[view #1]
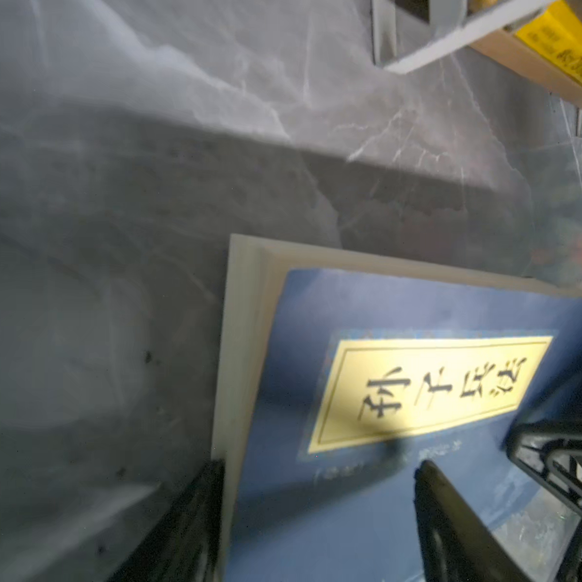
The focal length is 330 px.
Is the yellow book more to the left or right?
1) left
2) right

2

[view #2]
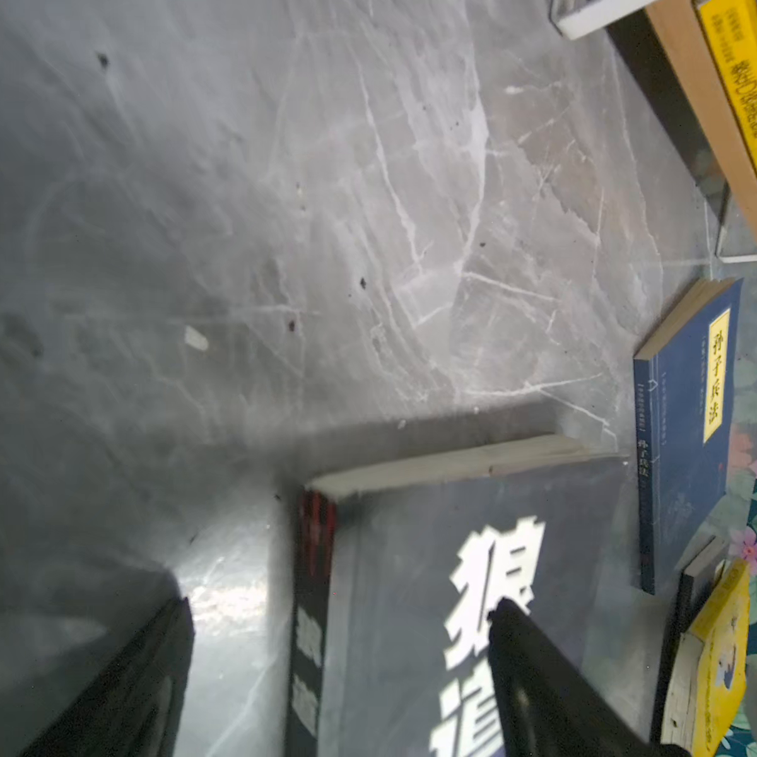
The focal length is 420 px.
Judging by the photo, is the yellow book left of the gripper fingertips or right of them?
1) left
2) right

2

